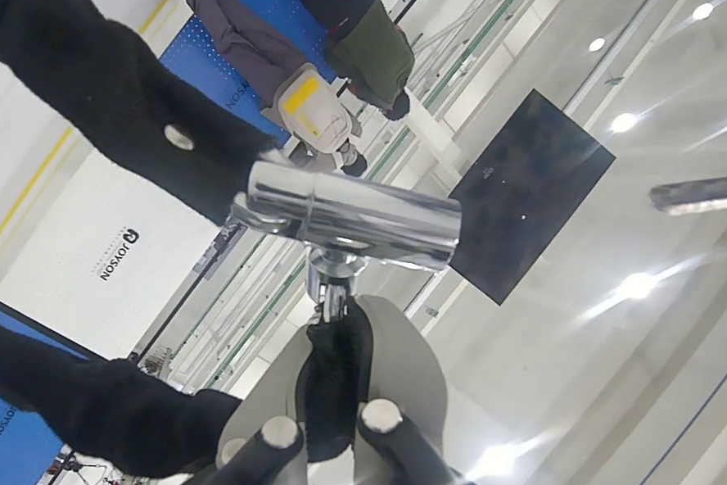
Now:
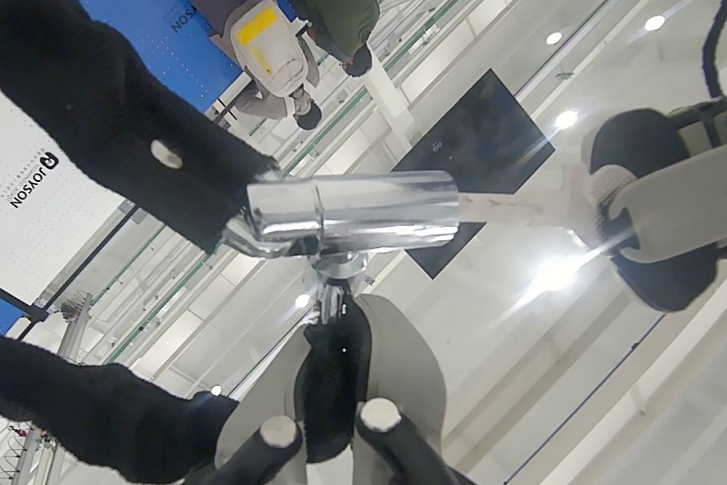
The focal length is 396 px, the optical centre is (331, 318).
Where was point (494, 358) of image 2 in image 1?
[580, 380]
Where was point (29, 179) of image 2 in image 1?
[114, 254]
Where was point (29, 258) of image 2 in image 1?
[118, 323]
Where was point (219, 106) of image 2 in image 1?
hidden
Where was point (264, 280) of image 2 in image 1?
hidden
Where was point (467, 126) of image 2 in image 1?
[517, 147]
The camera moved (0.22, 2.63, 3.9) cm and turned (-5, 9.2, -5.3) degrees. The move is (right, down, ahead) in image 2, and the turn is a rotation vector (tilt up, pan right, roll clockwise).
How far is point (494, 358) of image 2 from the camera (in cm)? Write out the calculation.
In image 1: (580, 380)
Lens distortion: small
With the camera's turn undone = (580, 380) rotated by (5, -9.2, 5.3) degrees = (492, 359)
Shift in x = 492 - 494 = -2 px, too small to triangulate
Depth ~ 381.0 cm
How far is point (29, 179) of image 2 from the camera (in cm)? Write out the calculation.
In image 1: (114, 254)
Lens distortion: too large to triangulate
Depth ~ 238.4 cm
